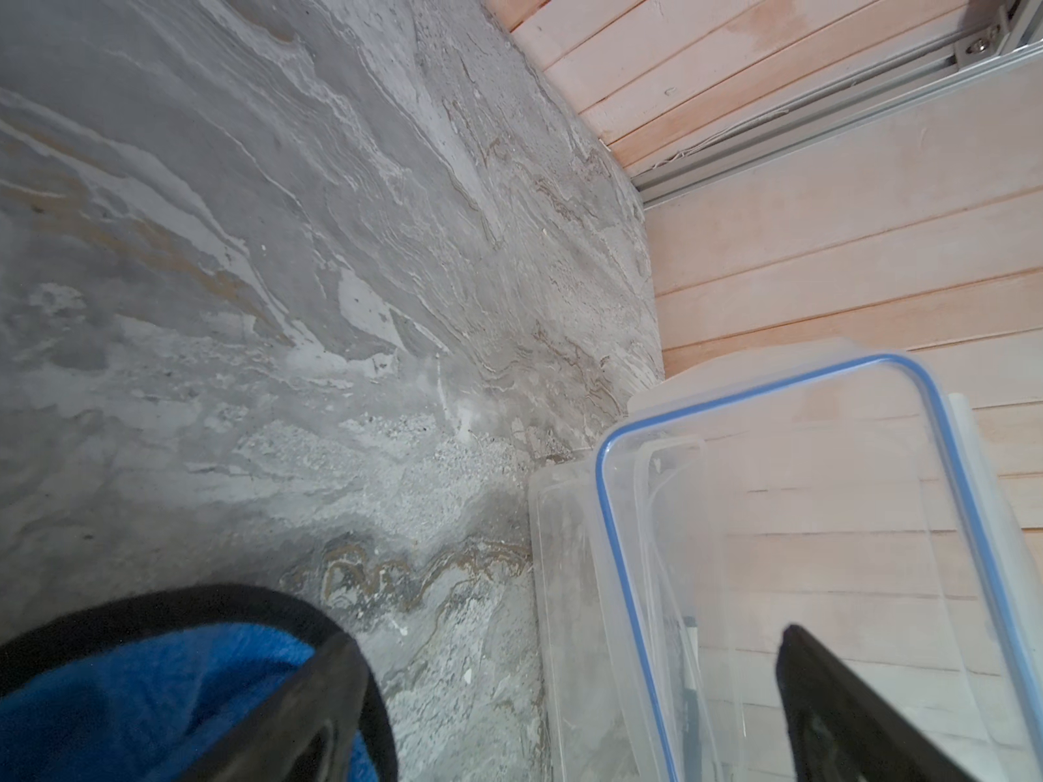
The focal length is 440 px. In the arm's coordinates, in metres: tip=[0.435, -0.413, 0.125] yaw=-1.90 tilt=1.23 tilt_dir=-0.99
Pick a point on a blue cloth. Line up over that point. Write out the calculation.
Blue cloth: pixel (124, 715)
Going straight down, the gripper lands at: (299, 627)
Offset right in the image ≈ -0.052 m
Offset up in the image ≈ -0.009 m
Image right, in the arm's axes = (cos(yaw), sin(yaw)) = (cos(-1.90), sin(-1.90)) = (-0.323, -0.946)
Image up, in the arm's axes = (-sin(yaw), cos(yaw)) = (0.946, -0.323)
Move = offset right × image right + offset up × image up = -0.052 × (-0.323, -0.946) + (-0.009) × (0.946, -0.323) = (0.008, 0.052) m
Target = tip + move = (0.435, -0.413) + (0.008, 0.052) = (0.443, -0.361) m
Length of the move = √(0.008² + 0.052²) = 0.053 m
Lined up before moving (within 0.02 m)? 0.053 ≥ 0.02, so no
